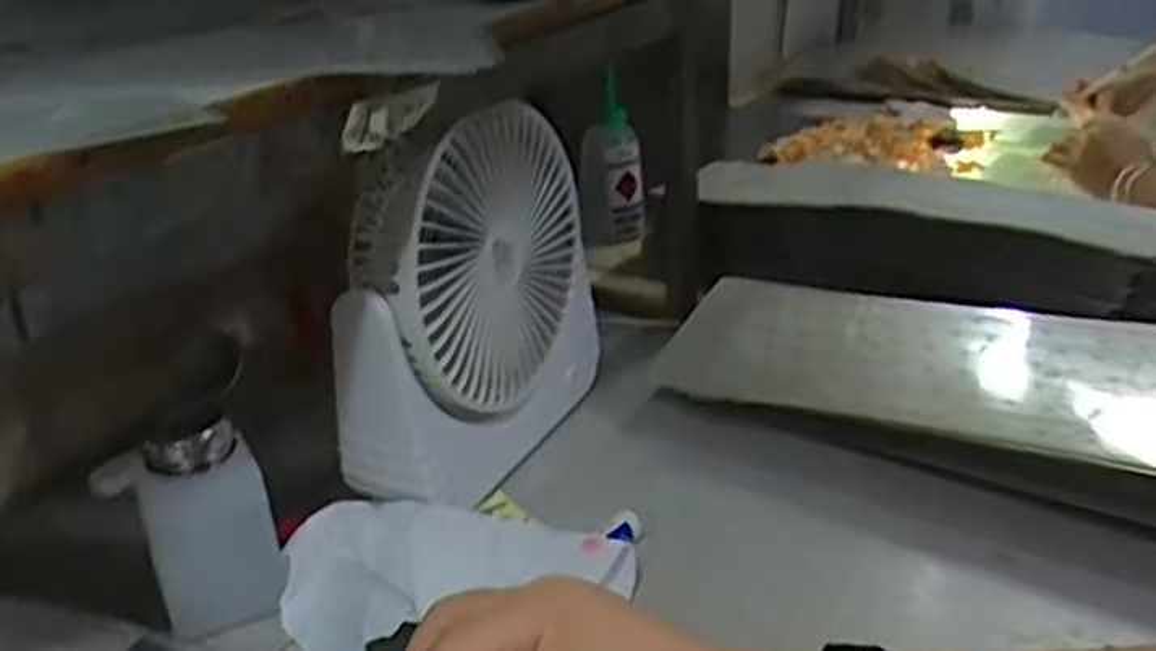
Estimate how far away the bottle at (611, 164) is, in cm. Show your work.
Endpoints: (606, 62), (613, 245)
Real size ≈ 15.4 cm
Size in pixels = √((613 − 606)² + (245 − 62)²) = 183 px
Focal length ≈ 1040 px
Distance = focal length × real size ÷ size in pixels = 1040 × 15.4 ÷ 183 = 87.5 cm
